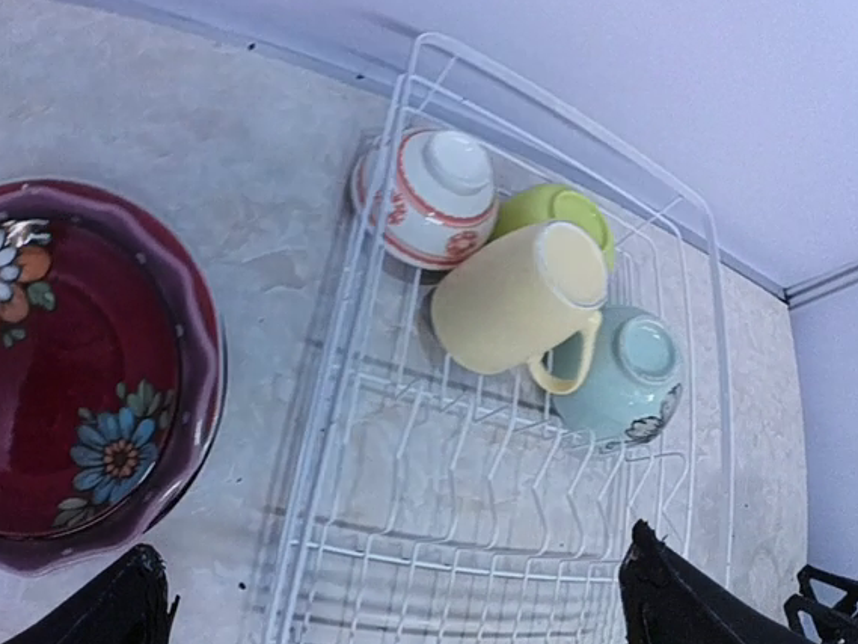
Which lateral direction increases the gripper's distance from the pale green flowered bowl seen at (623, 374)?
Left.

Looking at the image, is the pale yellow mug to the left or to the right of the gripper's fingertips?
Right.

